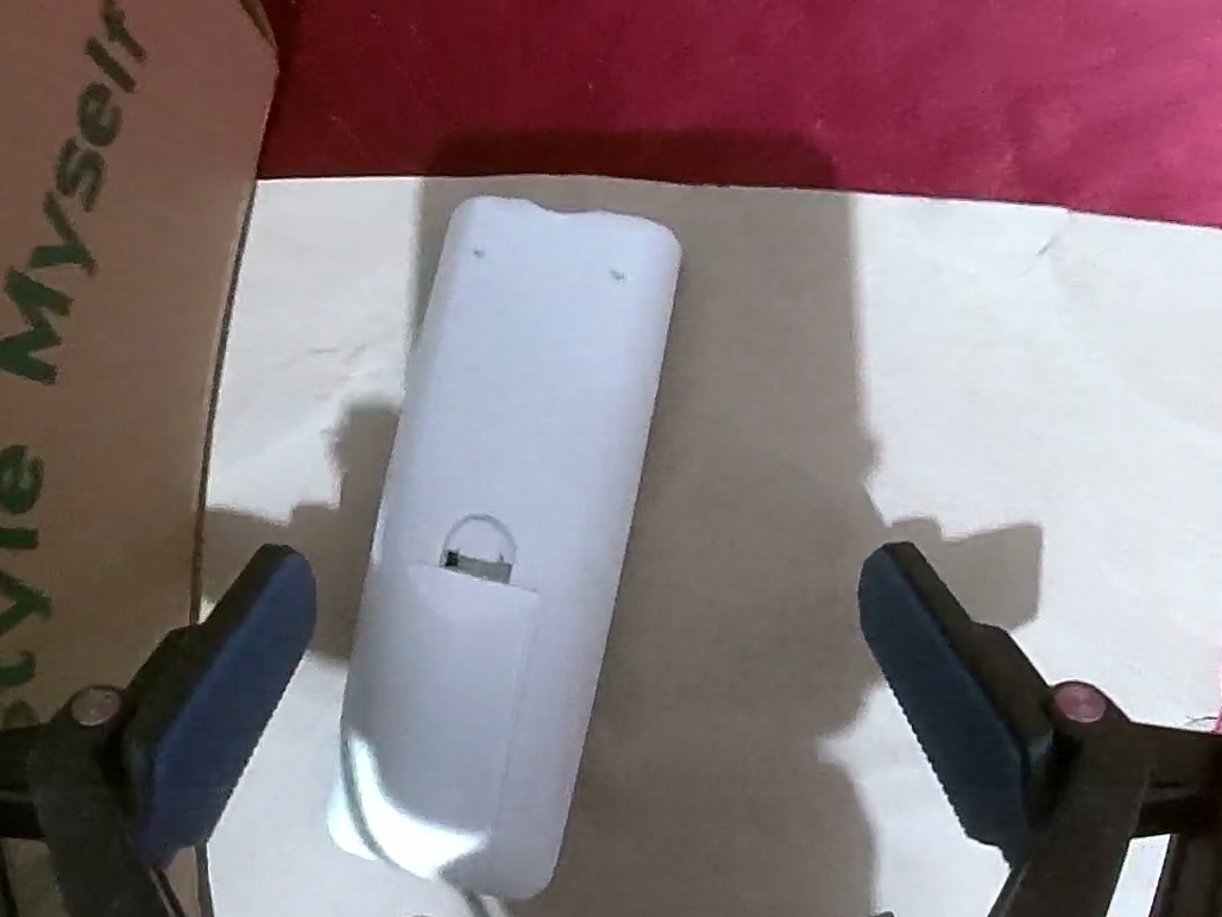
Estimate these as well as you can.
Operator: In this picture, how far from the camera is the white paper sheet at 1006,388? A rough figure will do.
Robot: About 5 in.
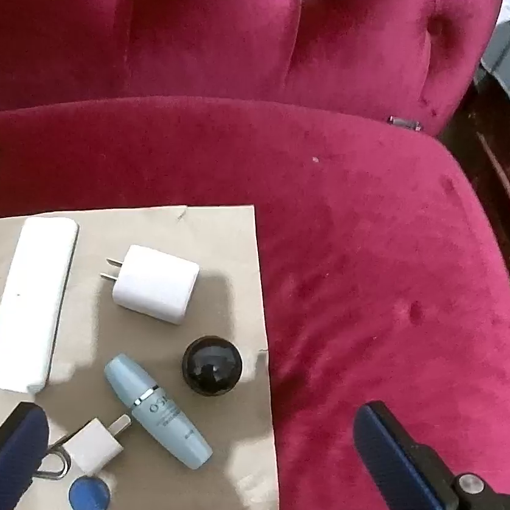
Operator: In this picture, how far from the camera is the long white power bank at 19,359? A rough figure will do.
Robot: About 9 in.
